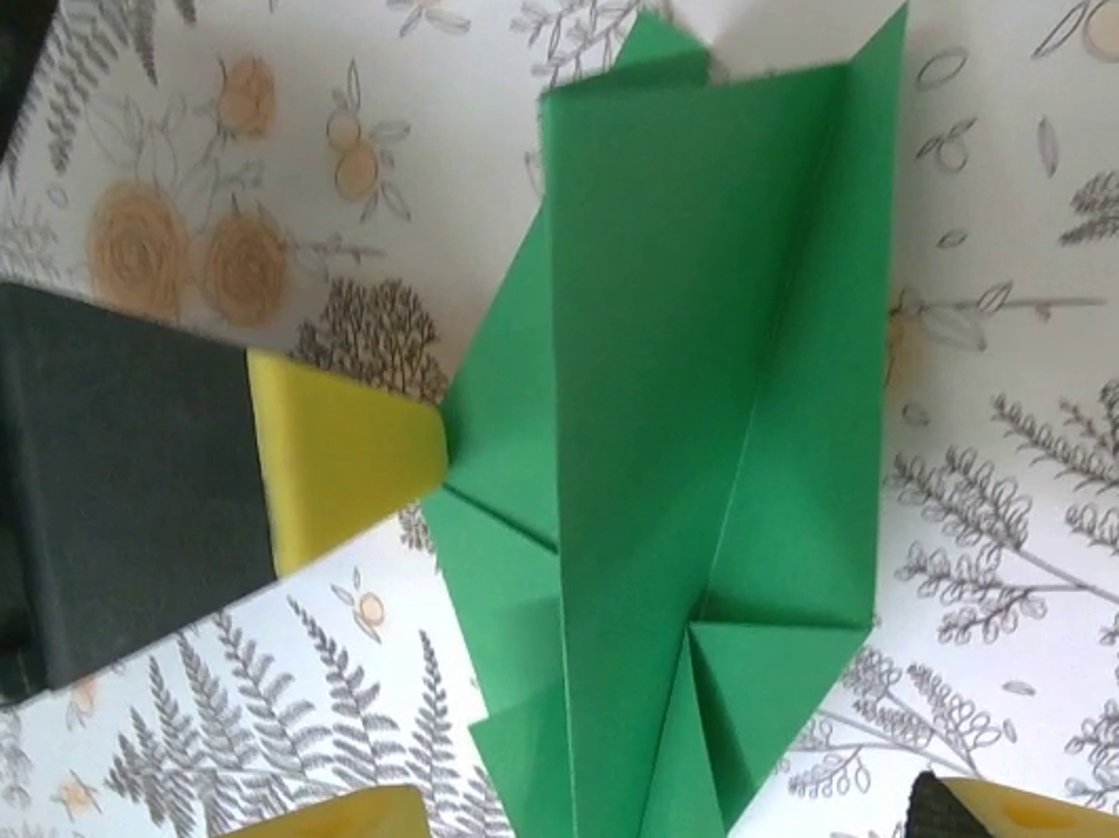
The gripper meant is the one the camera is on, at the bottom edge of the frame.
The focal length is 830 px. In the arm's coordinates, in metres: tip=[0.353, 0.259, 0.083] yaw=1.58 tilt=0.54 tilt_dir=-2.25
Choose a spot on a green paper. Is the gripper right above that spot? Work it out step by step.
Green paper: pixel (654, 506)
Going straight down, the gripper lands at: (809, 671)
Error right in the image ≈ -0.020 m
Error up in the image ≈ 0.031 m
Image right, in the arm's axes = (cos(yaw), sin(yaw)) = (cos(1.58), sin(1.58)) = (-0.009, 1.000)
Image up, in the arm's axes = (-sin(yaw), cos(yaw)) = (-1.000, -0.009)
Move = error right × image right + error up × image up = -0.020 × (-0.009, 1.000) + 0.031 × (-1.000, -0.009) = (-0.031, -0.020) m
Goal = tip + move = (0.353, 0.259) + (-0.031, -0.020) = (0.322, 0.239) m
Length of the move = √((-0.031)² + (-0.020)²) = 0.037 m
Lined up (within 0.02 m)? 0.037 ≥ 0.02, so no
